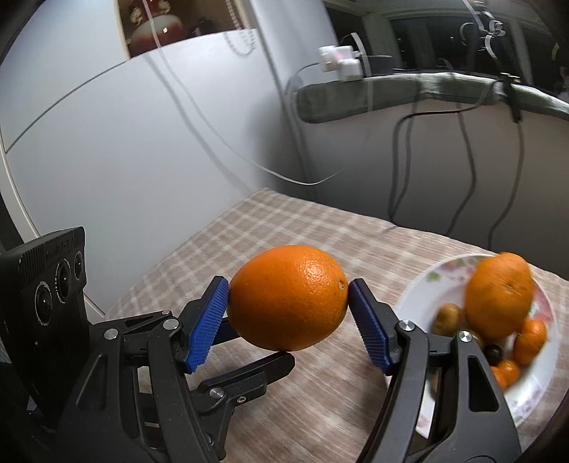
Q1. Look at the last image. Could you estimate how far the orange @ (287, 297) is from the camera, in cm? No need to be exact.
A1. Around 9 cm.

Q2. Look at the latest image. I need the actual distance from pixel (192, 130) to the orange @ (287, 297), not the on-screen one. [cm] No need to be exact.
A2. Around 39 cm.

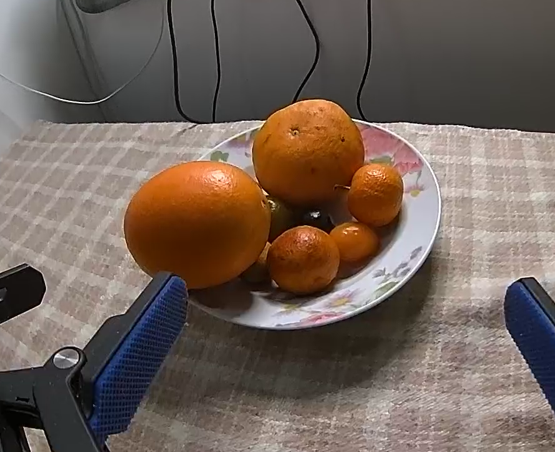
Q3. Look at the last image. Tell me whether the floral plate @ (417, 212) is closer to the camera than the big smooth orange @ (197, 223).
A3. Nope.

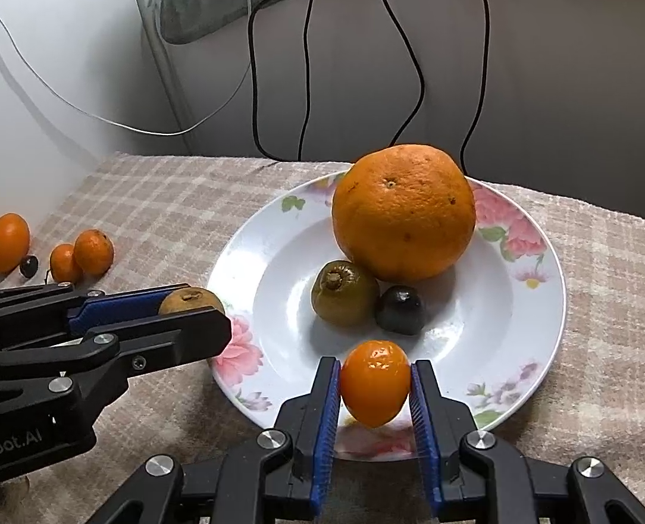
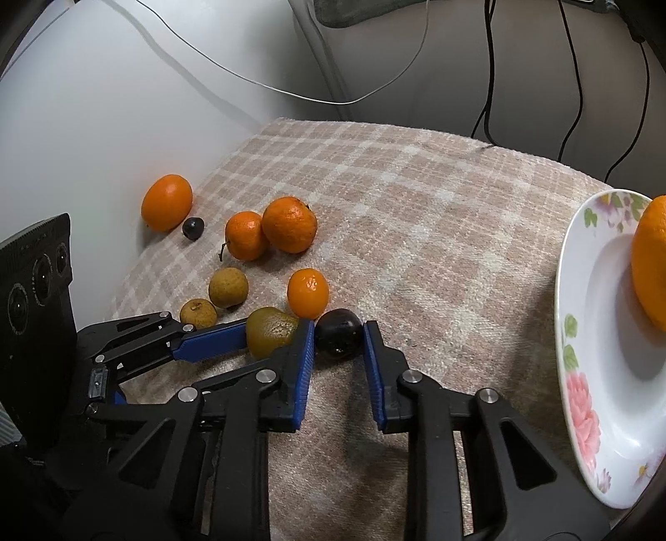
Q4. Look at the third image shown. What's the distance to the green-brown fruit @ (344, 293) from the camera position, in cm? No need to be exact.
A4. Around 17 cm.

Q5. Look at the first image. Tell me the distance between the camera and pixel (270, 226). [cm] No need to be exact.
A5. Around 36 cm.

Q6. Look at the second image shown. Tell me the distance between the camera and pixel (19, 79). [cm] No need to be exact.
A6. Around 46 cm.

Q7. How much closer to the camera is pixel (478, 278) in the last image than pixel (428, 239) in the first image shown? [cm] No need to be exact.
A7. 11 cm.

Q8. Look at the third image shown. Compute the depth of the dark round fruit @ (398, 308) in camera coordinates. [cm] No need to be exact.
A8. Around 16 cm.

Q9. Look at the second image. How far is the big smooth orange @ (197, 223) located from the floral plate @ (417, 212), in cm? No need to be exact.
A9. Around 13 cm.

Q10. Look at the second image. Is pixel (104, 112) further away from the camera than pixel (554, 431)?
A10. Yep.

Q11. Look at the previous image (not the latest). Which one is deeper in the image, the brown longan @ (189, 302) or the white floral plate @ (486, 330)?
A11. The white floral plate.

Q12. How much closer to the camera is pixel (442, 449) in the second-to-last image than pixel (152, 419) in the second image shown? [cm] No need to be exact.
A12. 11 cm.

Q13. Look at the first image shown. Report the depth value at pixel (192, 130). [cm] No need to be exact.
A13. Around 37 cm.

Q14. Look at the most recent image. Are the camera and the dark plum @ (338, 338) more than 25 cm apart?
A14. Nope.

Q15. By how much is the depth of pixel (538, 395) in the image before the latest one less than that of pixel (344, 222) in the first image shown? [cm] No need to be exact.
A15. 18 cm.

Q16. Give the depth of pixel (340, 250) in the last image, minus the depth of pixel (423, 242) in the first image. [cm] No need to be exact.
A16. -7 cm.

